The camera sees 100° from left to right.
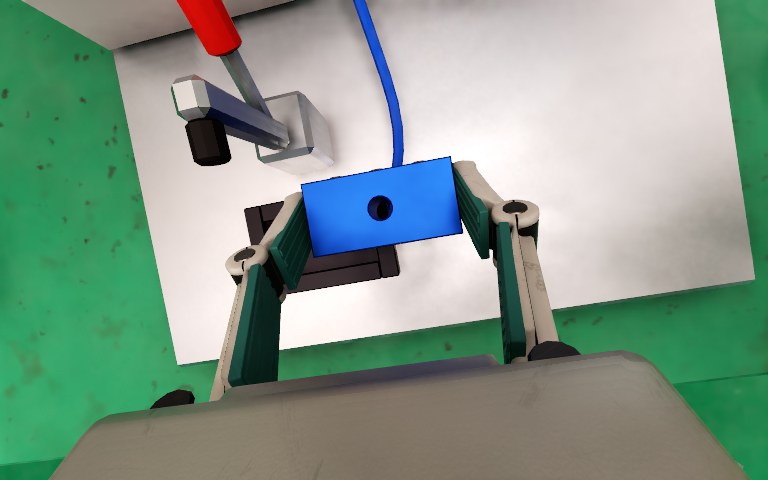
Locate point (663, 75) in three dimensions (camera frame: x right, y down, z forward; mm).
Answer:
(207, -122, 239)

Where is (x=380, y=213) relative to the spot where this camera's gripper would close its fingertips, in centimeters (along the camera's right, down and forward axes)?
(-0.1, -0.4, 7.6)

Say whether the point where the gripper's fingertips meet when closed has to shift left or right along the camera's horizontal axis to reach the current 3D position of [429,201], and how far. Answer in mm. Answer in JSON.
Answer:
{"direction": "right", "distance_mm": 25}

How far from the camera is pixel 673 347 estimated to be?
0.276 meters

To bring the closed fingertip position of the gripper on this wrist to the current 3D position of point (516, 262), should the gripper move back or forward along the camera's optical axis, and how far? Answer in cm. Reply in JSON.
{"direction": "back", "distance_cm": 7.5}

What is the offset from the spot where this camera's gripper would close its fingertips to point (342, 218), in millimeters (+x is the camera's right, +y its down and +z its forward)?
(-20, 5, -2)

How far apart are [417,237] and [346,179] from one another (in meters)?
0.048

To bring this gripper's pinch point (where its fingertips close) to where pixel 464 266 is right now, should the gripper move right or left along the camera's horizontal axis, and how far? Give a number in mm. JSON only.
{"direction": "right", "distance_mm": 67}

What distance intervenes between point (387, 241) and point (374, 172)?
36 millimetres

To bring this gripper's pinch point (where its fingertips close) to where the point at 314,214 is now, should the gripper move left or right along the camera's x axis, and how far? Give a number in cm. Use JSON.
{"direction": "left", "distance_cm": 3.5}

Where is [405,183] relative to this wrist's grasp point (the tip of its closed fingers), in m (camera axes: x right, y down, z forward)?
(0.013, -0.013, -0.006)

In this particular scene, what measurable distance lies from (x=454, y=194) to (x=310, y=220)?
0.076 meters

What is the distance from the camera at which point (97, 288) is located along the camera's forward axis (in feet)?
1.076

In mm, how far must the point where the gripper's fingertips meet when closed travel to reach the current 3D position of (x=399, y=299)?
117

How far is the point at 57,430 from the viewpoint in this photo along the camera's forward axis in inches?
13.42

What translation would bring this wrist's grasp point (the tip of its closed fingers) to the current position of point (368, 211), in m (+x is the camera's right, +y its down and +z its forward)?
(-0.007, 0.001, -0.003)

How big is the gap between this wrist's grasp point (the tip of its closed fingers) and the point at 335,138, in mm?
122

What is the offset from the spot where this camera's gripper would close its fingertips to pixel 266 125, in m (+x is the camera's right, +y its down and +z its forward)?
(-0.062, -0.045, 0.002)

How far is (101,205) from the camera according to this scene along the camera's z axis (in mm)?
323

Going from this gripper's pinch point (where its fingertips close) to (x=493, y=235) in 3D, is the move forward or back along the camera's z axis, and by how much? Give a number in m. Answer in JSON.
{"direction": "back", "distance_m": 0.045}
